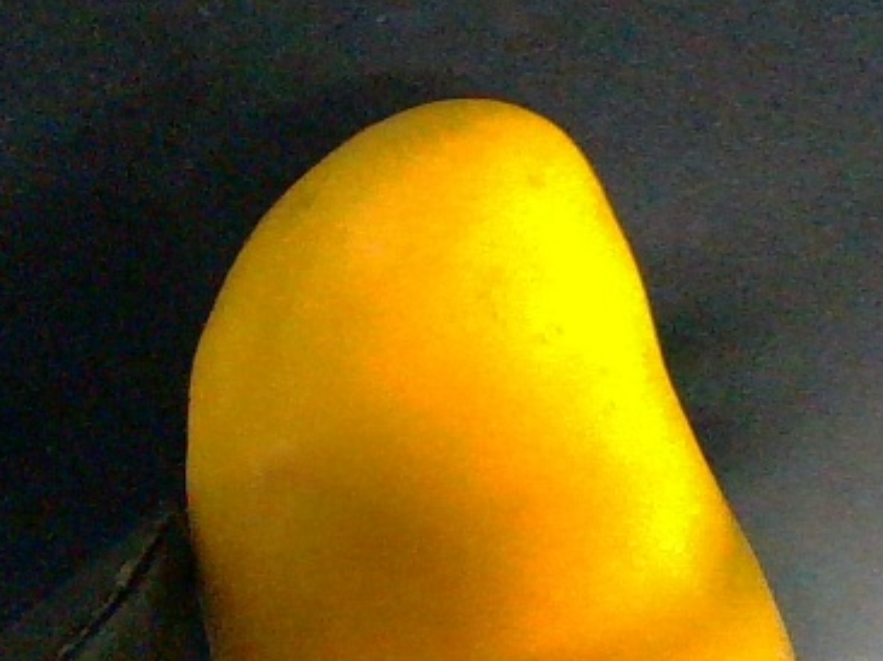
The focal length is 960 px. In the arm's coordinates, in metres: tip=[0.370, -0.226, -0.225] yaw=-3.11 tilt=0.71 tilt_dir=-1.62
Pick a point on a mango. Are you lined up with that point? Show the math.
Mango: at (462, 519)
Spot straight below the gripper: (563, 528)
Gap right in the picture ≈ -0.011 m
Gap up in the picture ≈ 0.001 m
Picture right, in the arm's axes = (cos(yaw), sin(yaw)) = (cos(-3.11), sin(-3.11)) = (-1.000, -0.032)
Picture up, in the arm's axes = (-sin(yaw), cos(yaw)) = (0.032, -1.000)
Move = gap right * picture right + gap up * picture up = -0.011 * (-1.000, -0.032) + 0.001 * (0.032, -1.000) = (0.011, -0.001) m
Goal = tip + move = (0.370, -0.226) + (0.011, -0.001) = (0.381, -0.227) m
Distance to move = sqrt(0.011^2 + (-0.001)^2) = 0.011 m
Lined up (within 0.02 m)? 0.011 < 0.02, so yes
